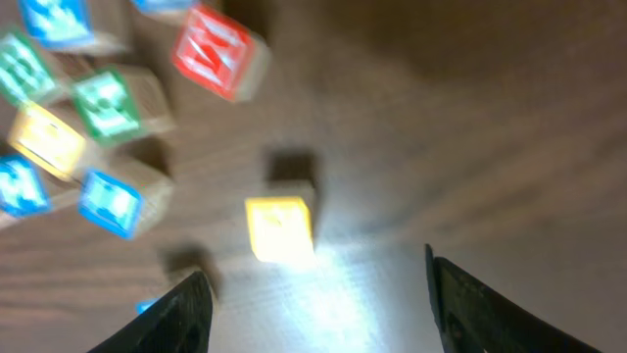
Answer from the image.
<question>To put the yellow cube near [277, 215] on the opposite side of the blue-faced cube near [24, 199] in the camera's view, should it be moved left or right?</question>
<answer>left</answer>
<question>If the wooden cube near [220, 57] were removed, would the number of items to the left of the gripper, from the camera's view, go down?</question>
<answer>yes</answer>
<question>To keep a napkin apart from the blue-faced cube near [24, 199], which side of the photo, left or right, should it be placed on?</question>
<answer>right</answer>
